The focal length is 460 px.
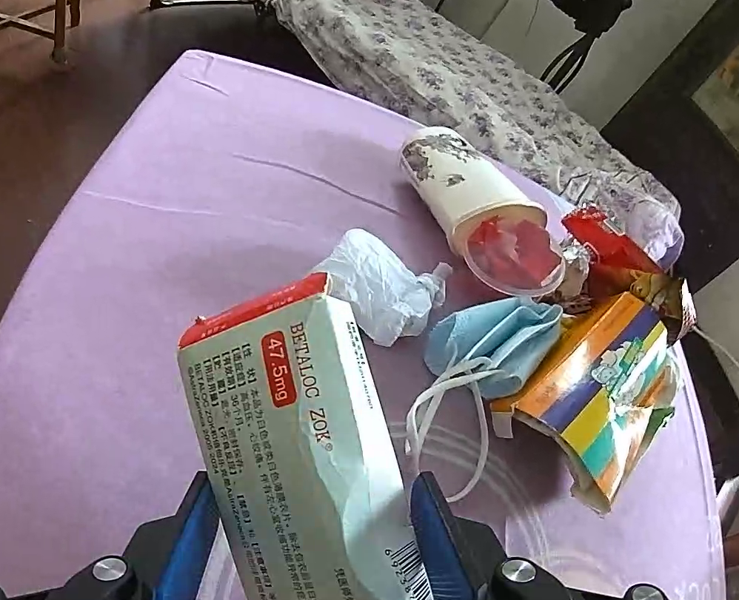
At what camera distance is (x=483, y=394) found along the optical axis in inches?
7.46

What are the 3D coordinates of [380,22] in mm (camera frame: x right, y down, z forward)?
(59, -851, 1204)

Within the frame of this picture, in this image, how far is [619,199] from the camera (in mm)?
744

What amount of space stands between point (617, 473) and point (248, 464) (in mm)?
151

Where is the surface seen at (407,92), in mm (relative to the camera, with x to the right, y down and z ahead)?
(86, -424, 859)

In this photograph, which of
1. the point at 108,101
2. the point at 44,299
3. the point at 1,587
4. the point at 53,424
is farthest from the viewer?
the point at 108,101

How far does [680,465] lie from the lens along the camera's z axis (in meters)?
0.27

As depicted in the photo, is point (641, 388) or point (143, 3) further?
point (143, 3)

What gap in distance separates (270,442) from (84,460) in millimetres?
79

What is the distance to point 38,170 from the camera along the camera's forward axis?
0.76 meters

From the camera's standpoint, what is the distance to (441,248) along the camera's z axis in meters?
0.26

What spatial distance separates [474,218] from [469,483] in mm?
132

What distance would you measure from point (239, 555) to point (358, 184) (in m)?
0.22

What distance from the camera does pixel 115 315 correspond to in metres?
0.16

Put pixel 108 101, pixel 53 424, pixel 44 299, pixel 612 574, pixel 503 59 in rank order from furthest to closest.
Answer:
pixel 503 59
pixel 108 101
pixel 612 574
pixel 44 299
pixel 53 424

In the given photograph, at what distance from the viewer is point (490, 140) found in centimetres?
80.5

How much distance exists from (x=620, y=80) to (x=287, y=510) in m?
1.73

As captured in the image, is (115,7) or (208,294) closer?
(208,294)

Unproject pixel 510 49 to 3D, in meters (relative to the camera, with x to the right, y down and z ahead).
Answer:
(0.561, -0.981, 1.512)

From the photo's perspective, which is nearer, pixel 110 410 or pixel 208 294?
pixel 110 410

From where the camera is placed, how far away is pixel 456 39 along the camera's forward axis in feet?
4.28

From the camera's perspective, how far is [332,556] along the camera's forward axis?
0.09 metres

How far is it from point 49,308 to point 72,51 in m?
1.43
